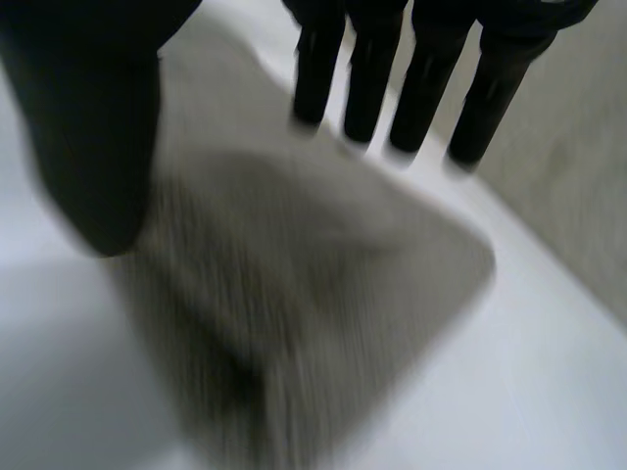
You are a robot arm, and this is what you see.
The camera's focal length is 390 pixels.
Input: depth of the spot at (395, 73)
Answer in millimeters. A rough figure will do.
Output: ~734 millimeters
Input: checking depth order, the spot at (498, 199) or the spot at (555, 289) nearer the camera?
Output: the spot at (555, 289)
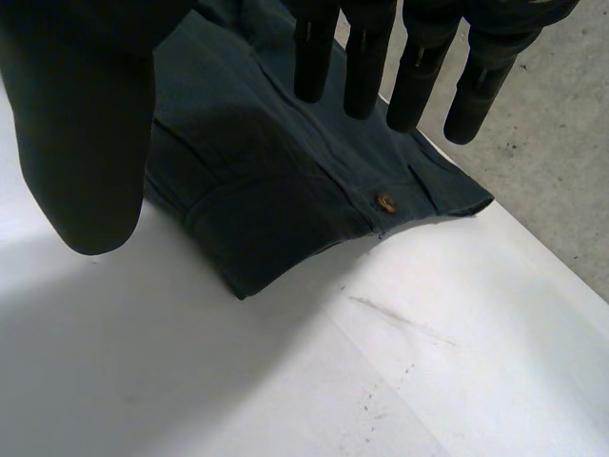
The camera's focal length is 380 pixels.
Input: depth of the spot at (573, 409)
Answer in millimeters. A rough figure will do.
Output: ~247 millimeters
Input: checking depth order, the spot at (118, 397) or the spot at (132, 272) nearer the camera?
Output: the spot at (118, 397)
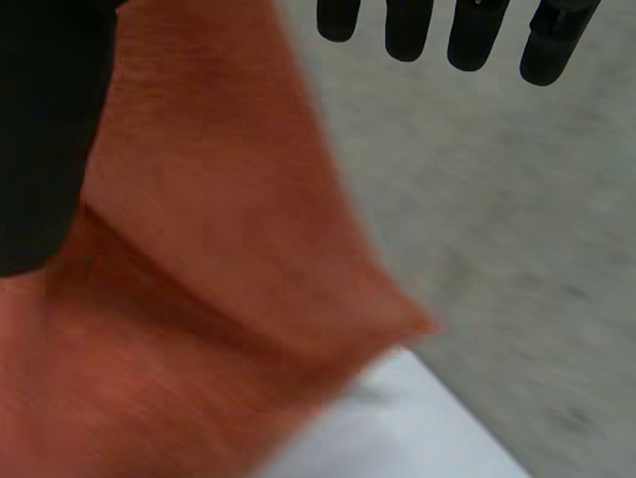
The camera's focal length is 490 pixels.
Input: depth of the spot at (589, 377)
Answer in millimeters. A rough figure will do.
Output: ~462 millimeters
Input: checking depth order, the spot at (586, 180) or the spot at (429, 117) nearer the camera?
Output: the spot at (586, 180)
